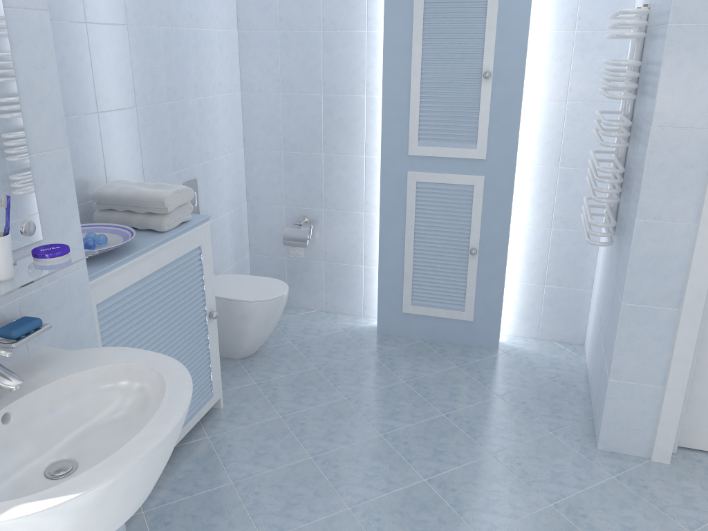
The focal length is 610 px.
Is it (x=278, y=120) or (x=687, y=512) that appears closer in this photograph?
(x=687, y=512)

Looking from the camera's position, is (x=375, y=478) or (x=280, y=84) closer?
(x=375, y=478)

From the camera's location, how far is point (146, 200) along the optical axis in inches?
89.2

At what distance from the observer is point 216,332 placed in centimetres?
272

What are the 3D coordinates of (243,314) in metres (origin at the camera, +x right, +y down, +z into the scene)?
(-0.56, 0.25, 3.12)

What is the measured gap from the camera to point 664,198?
2193mm

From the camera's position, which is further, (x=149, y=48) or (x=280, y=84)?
(x=280, y=84)

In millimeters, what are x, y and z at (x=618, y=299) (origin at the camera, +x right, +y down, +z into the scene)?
(1053, 134, 2441)

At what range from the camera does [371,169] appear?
11.5 feet

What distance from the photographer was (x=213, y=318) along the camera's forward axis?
2.64 metres

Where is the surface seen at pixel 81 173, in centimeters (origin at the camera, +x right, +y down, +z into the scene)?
(-106, -36, 239)

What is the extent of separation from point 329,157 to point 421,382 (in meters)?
1.39

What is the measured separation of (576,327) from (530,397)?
0.70 m

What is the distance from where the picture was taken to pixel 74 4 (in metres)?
2.26

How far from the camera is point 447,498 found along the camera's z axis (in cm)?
229

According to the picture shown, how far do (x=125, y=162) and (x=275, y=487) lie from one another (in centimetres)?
149

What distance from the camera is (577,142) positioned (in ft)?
10.3

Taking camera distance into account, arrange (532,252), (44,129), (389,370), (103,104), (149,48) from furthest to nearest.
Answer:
(532,252) → (389,370) → (149,48) → (103,104) → (44,129)

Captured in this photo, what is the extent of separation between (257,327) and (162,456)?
1.90 m

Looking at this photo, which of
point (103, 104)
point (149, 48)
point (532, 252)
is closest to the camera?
point (103, 104)

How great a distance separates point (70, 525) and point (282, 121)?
2.79 meters

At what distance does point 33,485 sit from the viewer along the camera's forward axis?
1300 mm

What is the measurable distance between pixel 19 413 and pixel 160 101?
1.82 m
